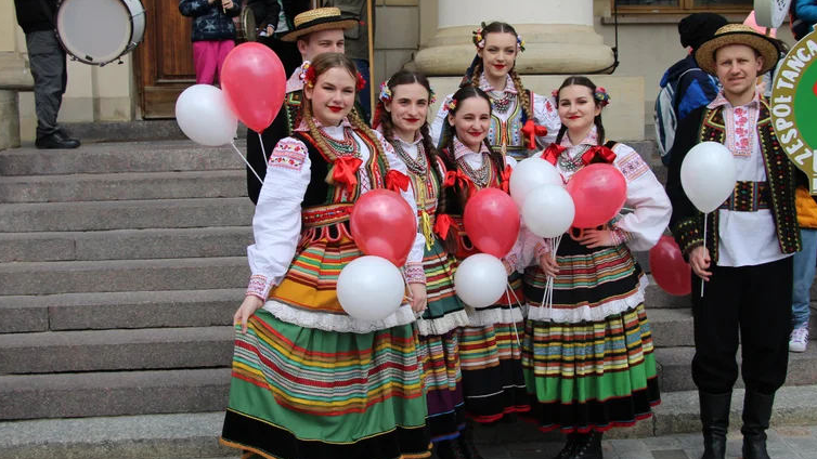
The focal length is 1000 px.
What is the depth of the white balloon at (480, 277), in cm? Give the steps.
Opposite edges: (480, 252), (480, 308)
Physical span ~ 21.9 cm
Span in pixels = 308 - 252 = 56 px
Distance = focal length * physical span / span in pixels = 1000 * 21.9 / 56 = 391.1 cm
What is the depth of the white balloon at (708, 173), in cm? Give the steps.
Opposite edges: (708, 141), (708, 214)
Physical span ~ 29.0 cm
Span in pixels = 214 - 141 = 73 px
Distance = focal length * physical span / span in pixels = 1000 * 29.0 / 73 = 397.3 cm
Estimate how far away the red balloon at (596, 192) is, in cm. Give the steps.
Opposite edges: (596, 163), (596, 228)
Physical span ~ 26.3 cm
Span in pixels = 228 - 163 = 65 px
Distance = focal length * physical span / span in pixels = 1000 * 26.3 / 65 = 404.6 cm
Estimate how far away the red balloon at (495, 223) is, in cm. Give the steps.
Opposite edges: (497, 188), (498, 258)
Physical span ~ 28.5 cm
Span in pixels = sqrt((498 - 497)**2 + (258 - 188)**2) = 70 px
Distance = focal length * physical span / span in pixels = 1000 * 28.5 / 70 = 407.1 cm
